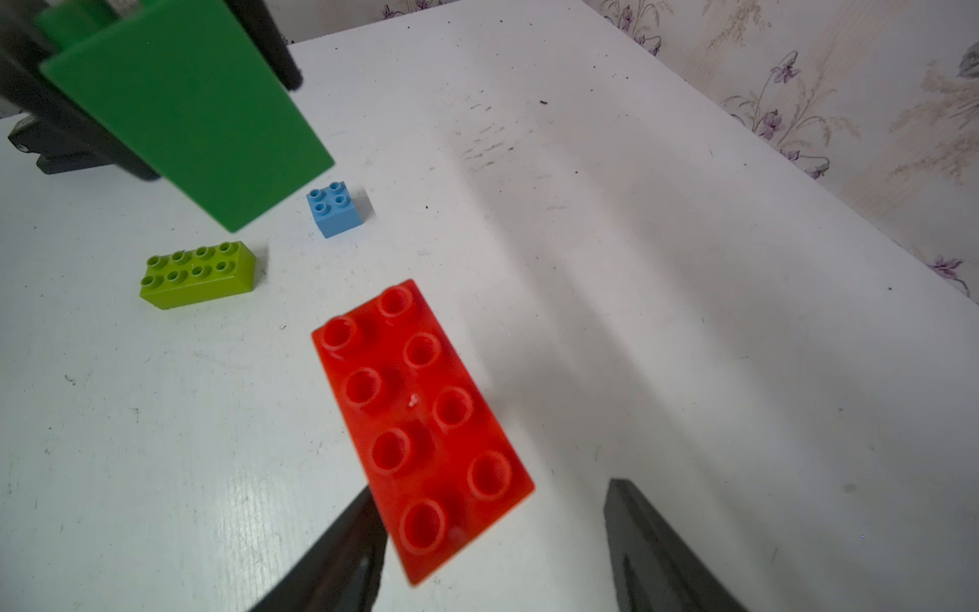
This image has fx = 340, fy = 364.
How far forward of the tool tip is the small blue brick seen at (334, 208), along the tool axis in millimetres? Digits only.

212

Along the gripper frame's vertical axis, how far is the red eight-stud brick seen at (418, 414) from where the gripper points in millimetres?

28 up

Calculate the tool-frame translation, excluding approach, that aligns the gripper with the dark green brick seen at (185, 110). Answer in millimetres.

62 left, 89 up

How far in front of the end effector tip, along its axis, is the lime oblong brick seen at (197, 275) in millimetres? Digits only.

158

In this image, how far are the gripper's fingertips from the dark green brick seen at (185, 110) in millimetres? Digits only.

110

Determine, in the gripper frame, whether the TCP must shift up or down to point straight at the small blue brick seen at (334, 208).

up

